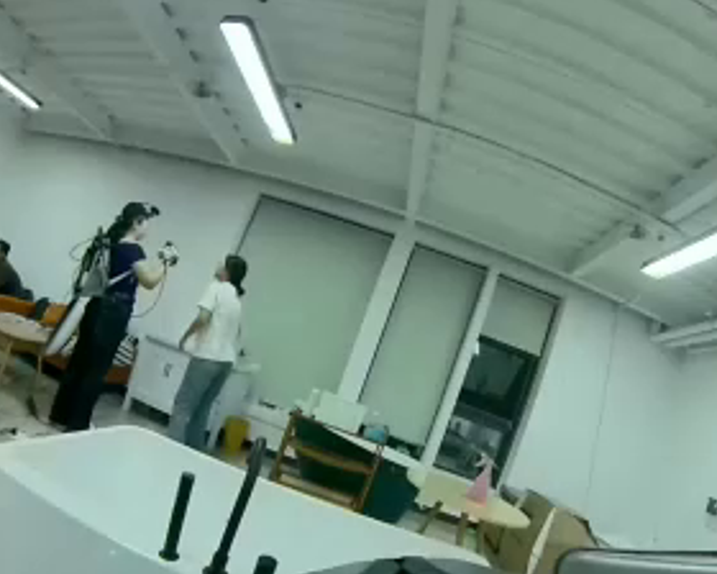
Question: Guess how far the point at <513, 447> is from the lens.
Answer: The camera is 3.302 m from the point at <513, 447>.

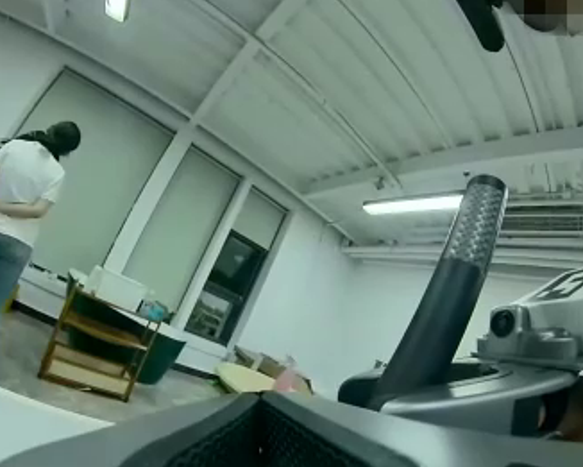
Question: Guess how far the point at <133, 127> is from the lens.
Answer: The camera is 2.647 m from the point at <133, 127>.

